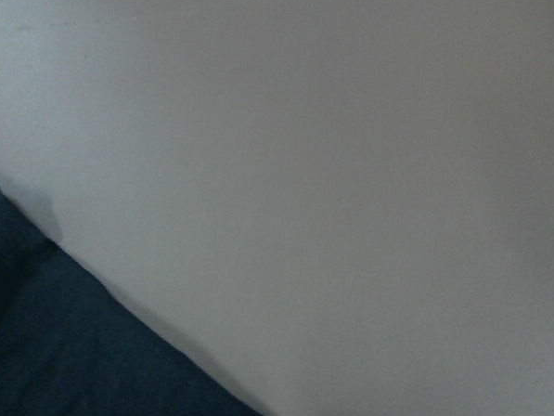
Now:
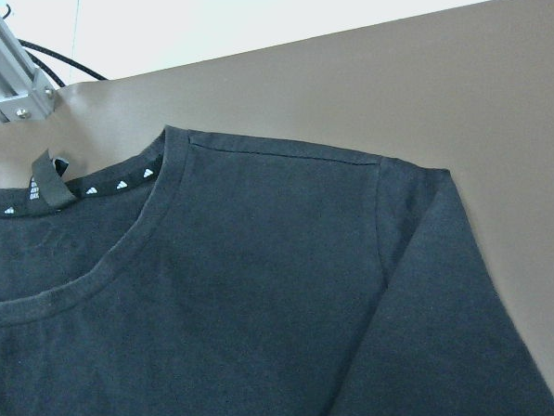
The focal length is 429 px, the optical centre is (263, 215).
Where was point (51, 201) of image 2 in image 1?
out of view
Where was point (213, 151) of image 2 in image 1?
out of view
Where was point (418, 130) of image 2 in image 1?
[24, 132]
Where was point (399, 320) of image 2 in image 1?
out of view
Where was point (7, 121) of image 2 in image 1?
out of view
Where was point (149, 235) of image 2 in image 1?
out of view
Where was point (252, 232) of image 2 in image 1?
out of view
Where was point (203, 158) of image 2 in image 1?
out of view
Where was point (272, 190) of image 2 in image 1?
out of view
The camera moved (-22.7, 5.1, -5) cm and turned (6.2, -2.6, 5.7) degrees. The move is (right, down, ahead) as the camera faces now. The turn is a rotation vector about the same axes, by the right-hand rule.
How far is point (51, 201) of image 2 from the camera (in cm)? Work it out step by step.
In image 1: out of view, so can't triangulate
Estimated depth ≈ 28.2 cm
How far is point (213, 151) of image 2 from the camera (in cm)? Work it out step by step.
In image 1: out of view, so can't triangulate
Estimated depth ≈ 29.6 cm
